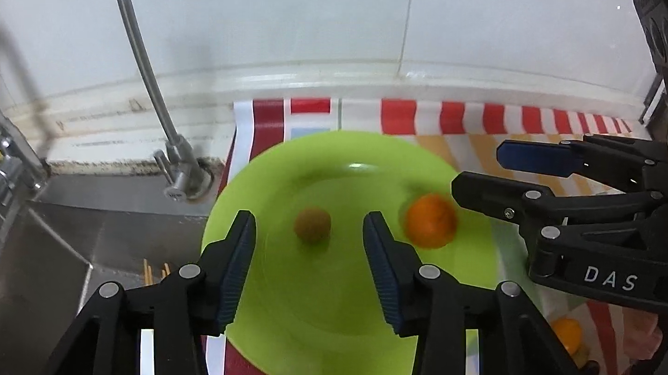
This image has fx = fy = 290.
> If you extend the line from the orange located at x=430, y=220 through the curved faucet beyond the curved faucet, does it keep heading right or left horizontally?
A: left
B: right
A
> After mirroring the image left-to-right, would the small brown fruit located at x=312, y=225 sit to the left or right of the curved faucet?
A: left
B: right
A
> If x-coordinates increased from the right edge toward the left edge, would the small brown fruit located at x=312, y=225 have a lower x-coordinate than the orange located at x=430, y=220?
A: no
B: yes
A
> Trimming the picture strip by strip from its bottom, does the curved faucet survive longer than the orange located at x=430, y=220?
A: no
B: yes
B
